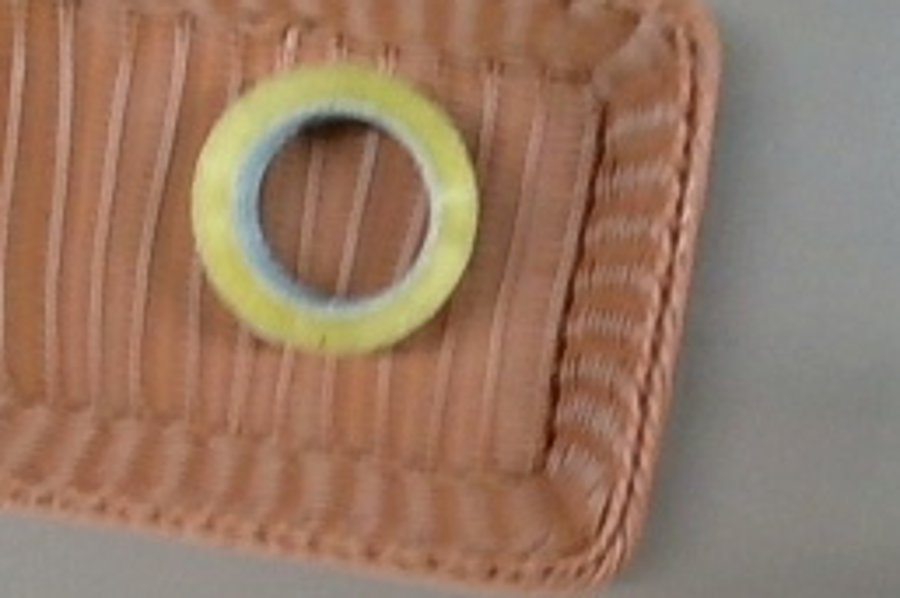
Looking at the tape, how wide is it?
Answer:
About 4.4 in
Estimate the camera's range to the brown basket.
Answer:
About 22.6 in
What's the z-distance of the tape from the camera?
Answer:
About 21.2 in
